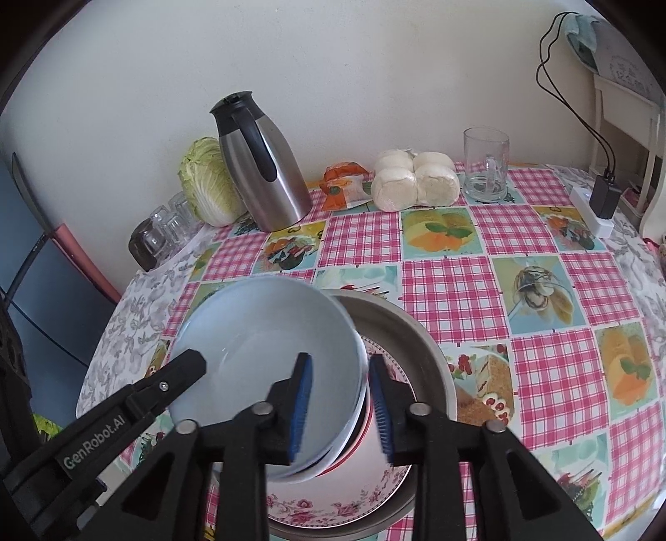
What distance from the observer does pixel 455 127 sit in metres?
0.437

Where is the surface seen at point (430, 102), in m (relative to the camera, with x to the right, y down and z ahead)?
(0.196, -0.406, 0.405)

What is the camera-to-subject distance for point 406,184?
14.34 inches

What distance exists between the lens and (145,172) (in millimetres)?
586

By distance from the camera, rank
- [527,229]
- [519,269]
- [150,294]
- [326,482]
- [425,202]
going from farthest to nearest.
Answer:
[150,294]
[425,202]
[527,229]
[519,269]
[326,482]

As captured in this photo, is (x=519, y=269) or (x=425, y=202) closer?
(x=519, y=269)

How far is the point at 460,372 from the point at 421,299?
0.331 feet

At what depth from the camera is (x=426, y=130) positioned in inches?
18.02

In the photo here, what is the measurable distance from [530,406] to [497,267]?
18.2 centimetres

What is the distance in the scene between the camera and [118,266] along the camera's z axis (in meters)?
1.008

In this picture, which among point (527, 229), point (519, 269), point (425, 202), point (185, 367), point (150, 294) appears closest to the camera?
point (185, 367)

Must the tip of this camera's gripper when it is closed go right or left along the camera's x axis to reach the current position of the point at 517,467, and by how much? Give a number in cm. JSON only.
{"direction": "right", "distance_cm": 4.9}

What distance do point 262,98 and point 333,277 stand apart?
1.497 feet

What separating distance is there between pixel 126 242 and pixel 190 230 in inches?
26.07

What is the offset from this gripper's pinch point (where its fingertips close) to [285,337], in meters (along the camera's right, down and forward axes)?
(-0.033, -0.010, 0.023)

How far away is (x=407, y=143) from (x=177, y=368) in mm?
590

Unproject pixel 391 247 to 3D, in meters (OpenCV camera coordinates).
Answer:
(0.077, -0.066, 0.360)

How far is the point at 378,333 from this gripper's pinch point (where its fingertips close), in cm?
11.3

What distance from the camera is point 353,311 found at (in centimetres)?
24.9

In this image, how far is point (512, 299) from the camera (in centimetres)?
25.6

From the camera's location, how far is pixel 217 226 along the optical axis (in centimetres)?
54.4

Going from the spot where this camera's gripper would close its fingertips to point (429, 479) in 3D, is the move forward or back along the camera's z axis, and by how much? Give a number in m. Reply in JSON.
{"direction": "back", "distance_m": 0.083}

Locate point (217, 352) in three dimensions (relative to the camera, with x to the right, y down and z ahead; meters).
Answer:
(-0.081, 0.040, 0.157)

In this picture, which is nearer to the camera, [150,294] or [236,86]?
[236,86]

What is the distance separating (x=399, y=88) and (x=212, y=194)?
17.86 inches

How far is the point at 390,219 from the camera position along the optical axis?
0.397 meters

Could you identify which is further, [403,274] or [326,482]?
[403,274]
